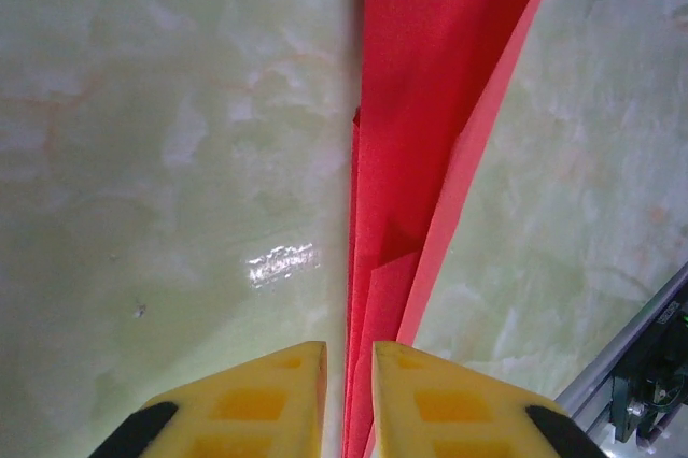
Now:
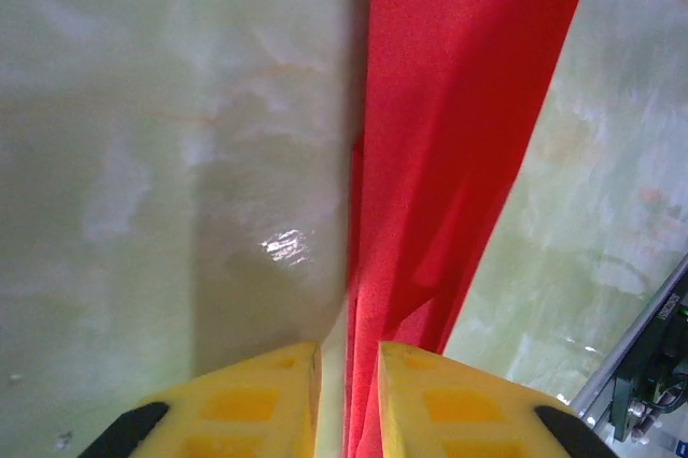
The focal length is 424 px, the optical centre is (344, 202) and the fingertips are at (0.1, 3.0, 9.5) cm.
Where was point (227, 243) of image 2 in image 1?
[257, 182]
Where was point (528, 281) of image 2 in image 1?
[512, 259]
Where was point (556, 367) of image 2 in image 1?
[545, 349]
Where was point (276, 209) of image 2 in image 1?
[294, 160]
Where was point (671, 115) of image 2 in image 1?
[653, 126]
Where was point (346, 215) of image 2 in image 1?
[348, 173]
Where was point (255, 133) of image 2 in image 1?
[280, 102]
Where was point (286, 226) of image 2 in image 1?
[302, 175]
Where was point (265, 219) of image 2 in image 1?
[285, 168]
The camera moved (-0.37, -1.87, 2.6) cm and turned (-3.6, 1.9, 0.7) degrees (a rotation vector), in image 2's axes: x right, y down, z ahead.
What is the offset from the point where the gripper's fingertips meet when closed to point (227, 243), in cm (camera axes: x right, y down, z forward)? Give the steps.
Match in image 1: (257, 182)
Lens distortion: small
Corrected for the turn = (257, 182) rotated by (3.6, -1.9, -0.7) degrees = (241, 156)
Disparity in y = 156 - 243 = -87 px
Pixels from centre = 156 - 202 = -46 px
Depth = (focal length * move down - pixels from centre * move ahead) / disparity = (424 * (-1.87) - (-46) * 2.6) / (-87) = (-792.88 - (-119.6)) / (-87) = -673.28 / (-87) = 7.7 cm
Right of the camera = (x - centre x) * depth / focal length = (227 - 344) * 7.7 / 424 = -2.1 cm
Down from the camera = (y - centre y) * depth / focal length = (243 - 202) * 7.7 / 424 = 0.7 cm
Offset = (right, down, depth) - fingertips = (-2.1, 0.7, 7.7) - (0.1, 3.0, 9.5) = (-2.2, -2.3, -1.8) cm
Is that point where the fingertips would close? no
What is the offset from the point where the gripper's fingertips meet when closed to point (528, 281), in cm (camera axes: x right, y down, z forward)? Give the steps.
Match in image 1: (512, 259)
Lens distortion: small
Corrected for the turn = (512, 259) rotated by (3.6, -1.9, -0.7) degrees = (495, 230)
Disparity in y = 230 - 281 = -51 px
Pixels from centre = 230 - 202 = 28 px
Depth = (focal length * move down - pixels from centre * move ahead) / disparity = (424 * (-1.87) - 28 * 2.6) / (-51) = (-792.88 - 72.8) / (-51) = -865.68 / (-51) = 17.0 cm
Right of the camera = (x - centre x) * depth / focal length = (528 - 344) * 17.0 / 424 = 7.4 cm
Down from the camera = (y - centre y) * depth / focal length = (281 - 202) * 17.0 / 424 = 3.2 cm
Offset = (right, down, depth) - fingertips = (7.4, 3.2, 17.0) - (0.1, 3.0, 9.5) = (7.3, 0.2, 7.5) cm
Is that point where the fingertips would close? no
